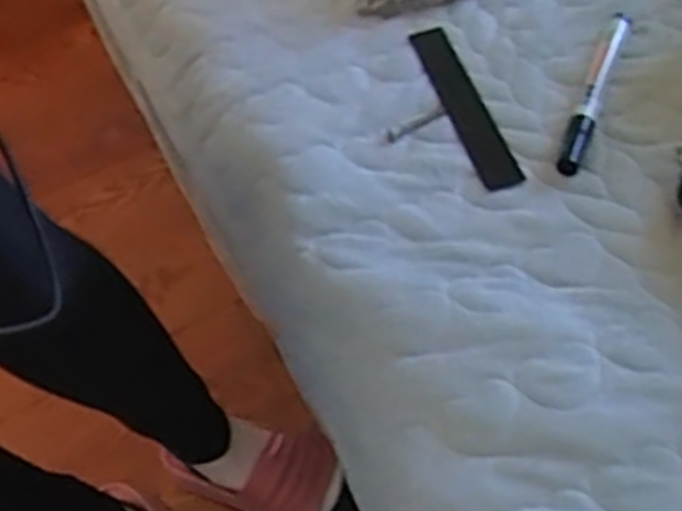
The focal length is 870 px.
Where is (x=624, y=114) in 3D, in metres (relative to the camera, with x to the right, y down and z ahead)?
(0.167, -0.084, 0.501)

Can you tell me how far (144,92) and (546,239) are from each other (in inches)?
13.46

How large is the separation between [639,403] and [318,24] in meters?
0.346

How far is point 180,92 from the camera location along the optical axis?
624 millimetres

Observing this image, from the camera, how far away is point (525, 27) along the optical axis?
570mm

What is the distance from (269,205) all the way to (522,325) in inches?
6.83

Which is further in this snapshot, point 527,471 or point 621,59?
point 621,59

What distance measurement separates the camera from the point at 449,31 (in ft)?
1.909

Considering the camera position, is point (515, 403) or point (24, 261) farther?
point (24, 261)

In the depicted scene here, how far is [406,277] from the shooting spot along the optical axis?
1.497 ft

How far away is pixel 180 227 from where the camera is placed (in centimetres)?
109.3

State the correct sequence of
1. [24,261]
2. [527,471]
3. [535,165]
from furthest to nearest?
1. [24,261]
2. [535,165]
3. [527,471]

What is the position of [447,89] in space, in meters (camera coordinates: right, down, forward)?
(0.068, -0.104, 0.557)

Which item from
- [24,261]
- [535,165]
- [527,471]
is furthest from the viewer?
[24,261]

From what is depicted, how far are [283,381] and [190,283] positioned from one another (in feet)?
0.585

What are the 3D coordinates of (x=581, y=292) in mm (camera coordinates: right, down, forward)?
(122, 18, 427)

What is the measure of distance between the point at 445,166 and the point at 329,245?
8.2 cm

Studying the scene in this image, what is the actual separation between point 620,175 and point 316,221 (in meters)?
0.171

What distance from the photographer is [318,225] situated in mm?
494

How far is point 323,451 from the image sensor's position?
0.813m

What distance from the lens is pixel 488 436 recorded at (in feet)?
1.282

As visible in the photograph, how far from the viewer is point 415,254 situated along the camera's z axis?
46.5 cm

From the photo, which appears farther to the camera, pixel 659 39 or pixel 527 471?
pixel 659 39
